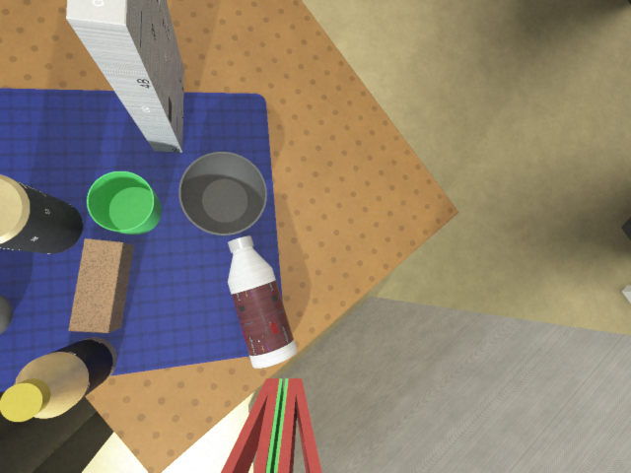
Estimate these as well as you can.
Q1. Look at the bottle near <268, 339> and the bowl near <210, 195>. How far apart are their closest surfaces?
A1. 6 mm

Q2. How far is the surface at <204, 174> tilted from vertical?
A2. 30 deg

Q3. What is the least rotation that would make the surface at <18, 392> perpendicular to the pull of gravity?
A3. 0 deg

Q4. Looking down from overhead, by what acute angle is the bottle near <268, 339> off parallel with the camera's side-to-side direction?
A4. 72 deg

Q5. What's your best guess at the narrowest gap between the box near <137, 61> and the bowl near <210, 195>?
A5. 33 mm

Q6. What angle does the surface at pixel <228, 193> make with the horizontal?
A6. 0 deg

